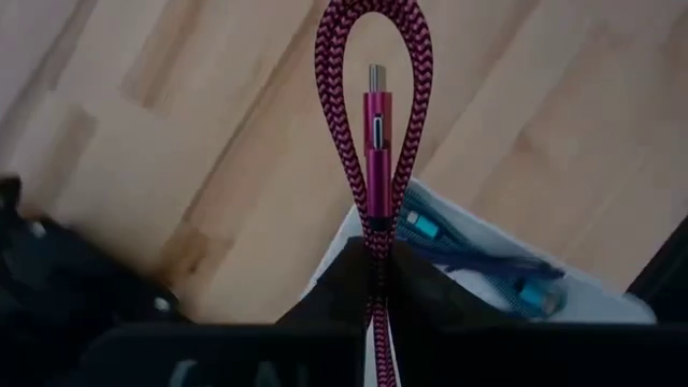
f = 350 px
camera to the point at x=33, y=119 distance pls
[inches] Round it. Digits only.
11
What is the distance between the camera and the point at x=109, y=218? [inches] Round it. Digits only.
11
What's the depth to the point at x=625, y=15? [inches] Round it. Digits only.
10
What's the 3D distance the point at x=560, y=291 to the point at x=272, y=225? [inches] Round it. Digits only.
9
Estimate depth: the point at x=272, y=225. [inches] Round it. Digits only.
11
